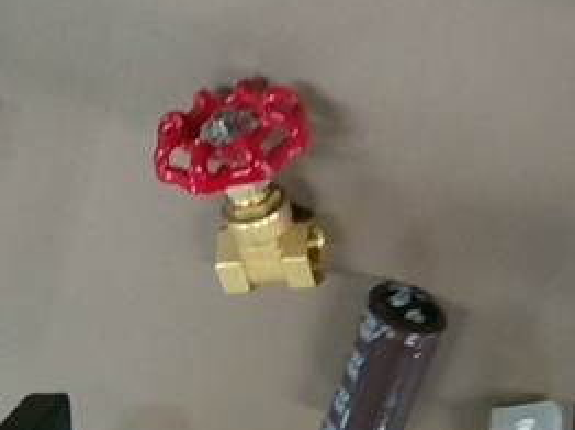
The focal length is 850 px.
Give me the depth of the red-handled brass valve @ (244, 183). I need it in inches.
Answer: 10.3 inches
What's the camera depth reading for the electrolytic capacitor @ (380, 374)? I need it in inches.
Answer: 11.8 inches
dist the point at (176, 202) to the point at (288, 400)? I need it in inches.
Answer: 3.6 inches
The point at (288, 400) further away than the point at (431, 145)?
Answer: yes
